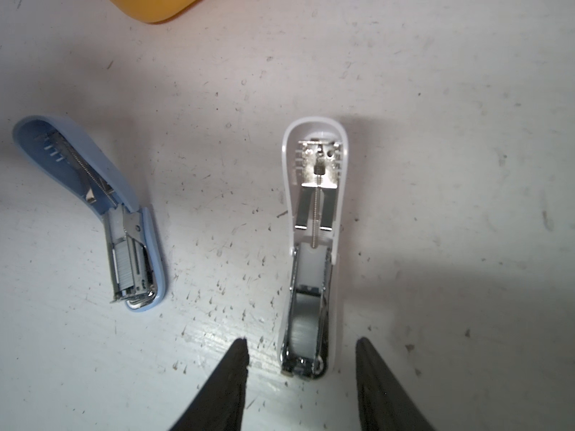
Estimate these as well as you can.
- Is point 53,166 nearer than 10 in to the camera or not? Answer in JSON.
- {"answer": true}
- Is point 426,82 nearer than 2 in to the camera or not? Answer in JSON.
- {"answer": false}
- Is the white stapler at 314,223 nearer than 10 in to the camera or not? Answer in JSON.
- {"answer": true}
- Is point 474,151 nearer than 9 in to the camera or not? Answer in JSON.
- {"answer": true}
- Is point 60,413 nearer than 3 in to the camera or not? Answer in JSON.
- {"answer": false}
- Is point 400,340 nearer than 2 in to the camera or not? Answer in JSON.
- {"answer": false}
